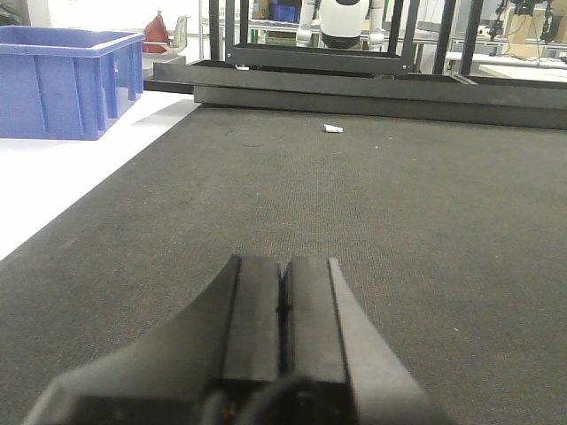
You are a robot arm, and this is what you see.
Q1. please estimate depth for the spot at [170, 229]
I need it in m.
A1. about 0.447 m

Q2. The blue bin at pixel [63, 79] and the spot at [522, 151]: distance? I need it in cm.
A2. about 80.7 cm

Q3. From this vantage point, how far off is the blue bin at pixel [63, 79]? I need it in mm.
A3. about 763 mm

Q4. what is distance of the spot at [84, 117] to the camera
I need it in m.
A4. about 0.800 m

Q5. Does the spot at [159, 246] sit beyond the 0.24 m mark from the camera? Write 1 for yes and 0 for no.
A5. 1

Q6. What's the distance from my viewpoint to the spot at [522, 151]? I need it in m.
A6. about 0.780 m

